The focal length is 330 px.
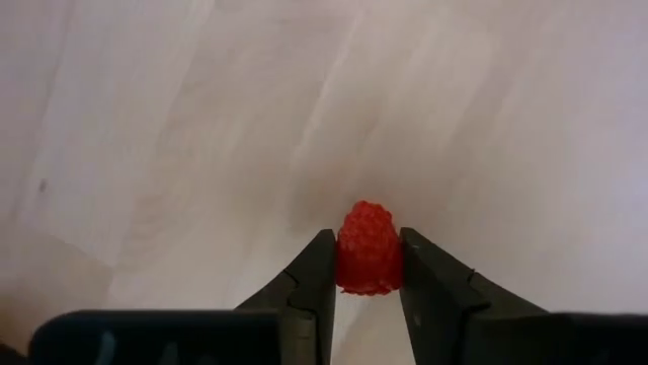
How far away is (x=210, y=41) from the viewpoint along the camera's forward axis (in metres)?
0.110

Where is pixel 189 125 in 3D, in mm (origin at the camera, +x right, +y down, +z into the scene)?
(-49, -21, 116)

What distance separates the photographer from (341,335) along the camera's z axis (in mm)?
122

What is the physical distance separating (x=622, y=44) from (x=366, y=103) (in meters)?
0.076

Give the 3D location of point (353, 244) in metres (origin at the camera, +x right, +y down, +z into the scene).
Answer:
(0.008, 0.017, 0.095)

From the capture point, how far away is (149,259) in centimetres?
12.7

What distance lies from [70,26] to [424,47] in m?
0.123

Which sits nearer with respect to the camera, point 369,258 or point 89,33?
point 369,258

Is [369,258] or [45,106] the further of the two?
[45,106]

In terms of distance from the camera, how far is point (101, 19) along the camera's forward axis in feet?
0.372

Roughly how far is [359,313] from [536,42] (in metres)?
0.106

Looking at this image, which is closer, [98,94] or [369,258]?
[369,258]

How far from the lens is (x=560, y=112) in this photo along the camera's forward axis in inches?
3.93

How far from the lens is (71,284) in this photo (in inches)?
5.24

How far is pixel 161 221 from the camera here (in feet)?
0.405

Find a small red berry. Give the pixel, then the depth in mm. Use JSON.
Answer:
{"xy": [369, 248], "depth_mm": 92}

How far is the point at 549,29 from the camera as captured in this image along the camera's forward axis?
0.097 metres
